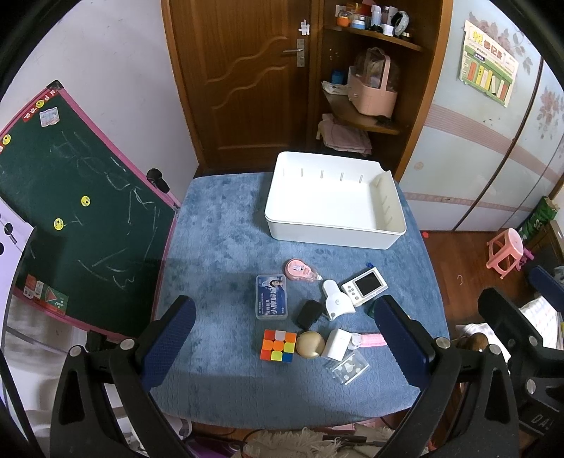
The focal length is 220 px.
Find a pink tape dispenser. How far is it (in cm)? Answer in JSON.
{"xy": [296, 269], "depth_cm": 43.6}
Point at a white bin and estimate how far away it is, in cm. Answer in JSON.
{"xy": [324, 199], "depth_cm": 56.0}
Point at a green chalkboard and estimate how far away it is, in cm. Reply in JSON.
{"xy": [104, 258], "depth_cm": 40.5}
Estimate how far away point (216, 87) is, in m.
1.067
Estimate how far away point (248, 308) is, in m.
0.408
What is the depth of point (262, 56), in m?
0.909
